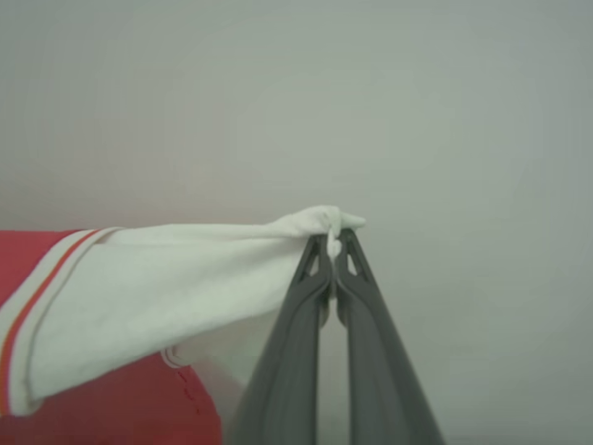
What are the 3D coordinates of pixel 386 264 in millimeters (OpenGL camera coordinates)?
(88, -41, -287)

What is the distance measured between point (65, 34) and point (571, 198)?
44.8 centimetres

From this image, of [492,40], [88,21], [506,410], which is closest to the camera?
[492,40]

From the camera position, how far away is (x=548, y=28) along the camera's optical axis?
0.194 m

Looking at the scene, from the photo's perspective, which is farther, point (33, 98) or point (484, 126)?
point (33, 98)

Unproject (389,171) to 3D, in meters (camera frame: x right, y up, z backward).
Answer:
(0.080, 0.044, -0.253)

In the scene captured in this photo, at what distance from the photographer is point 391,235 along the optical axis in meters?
0.275

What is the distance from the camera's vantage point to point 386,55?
0.220 m

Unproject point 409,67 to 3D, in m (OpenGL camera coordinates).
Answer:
(0.086, 0.119, -0.220)

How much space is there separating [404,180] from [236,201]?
0.153m

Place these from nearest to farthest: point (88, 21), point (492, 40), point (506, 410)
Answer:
point (492, 40) → point (88, 21) → point (506, 410)

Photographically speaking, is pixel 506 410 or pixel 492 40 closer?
pixel 492 40

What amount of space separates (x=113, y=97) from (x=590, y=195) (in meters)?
0.422

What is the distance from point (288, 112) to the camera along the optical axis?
247 millimetres

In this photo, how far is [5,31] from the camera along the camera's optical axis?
0.257m

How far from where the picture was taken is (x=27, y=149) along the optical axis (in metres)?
0.297

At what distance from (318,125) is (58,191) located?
10.28 inches

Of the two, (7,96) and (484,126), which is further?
(7,96)

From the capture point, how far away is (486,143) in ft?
0.758

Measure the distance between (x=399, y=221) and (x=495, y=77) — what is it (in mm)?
137

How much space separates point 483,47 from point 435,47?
0.117ft

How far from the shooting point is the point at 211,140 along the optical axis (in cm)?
26.6

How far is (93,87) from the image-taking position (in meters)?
0.264
